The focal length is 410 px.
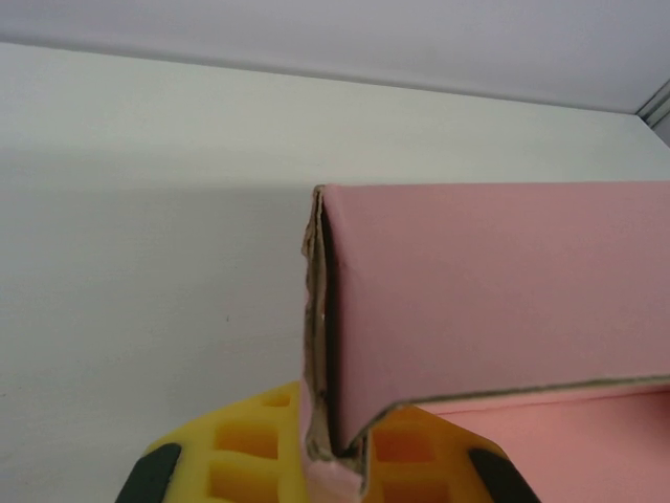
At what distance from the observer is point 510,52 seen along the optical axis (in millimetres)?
497

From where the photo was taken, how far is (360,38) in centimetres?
43.4

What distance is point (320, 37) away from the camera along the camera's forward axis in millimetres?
420

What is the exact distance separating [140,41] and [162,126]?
118mm

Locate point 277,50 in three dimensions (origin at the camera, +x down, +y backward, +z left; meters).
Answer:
(-0.204, -0.416, 0.055)

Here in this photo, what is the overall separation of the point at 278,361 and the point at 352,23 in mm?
354

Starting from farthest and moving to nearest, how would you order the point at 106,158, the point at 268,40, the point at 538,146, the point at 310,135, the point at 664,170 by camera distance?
1. the point at 664,170
2. the point at 538,146
3. the point at 268,40
4. the point at 310,135
5. the point at 106,158

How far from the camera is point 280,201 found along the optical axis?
0.988 feet

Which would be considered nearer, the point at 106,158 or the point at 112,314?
the point at 112,314

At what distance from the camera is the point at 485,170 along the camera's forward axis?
1.325 ft

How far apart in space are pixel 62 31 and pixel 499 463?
1.421ft

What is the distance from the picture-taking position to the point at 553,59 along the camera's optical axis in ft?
1.71

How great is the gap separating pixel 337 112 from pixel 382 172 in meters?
0.08

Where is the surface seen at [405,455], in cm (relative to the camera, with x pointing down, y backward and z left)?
(3.8, -7.5, -1.4)

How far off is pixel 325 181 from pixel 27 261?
20.1 cm

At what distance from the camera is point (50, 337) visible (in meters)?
0.20

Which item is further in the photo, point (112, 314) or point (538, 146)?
point (538, 146)

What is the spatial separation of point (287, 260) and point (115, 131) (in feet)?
0.52

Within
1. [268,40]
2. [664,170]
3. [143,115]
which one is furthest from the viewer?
[664,170]

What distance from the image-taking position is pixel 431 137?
1.346 feet

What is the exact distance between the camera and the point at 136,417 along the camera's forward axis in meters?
0.20

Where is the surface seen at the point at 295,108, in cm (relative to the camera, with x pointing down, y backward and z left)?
(-13.0, -37.2, 3.3)

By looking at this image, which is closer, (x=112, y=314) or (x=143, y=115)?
(x=112, y=314)
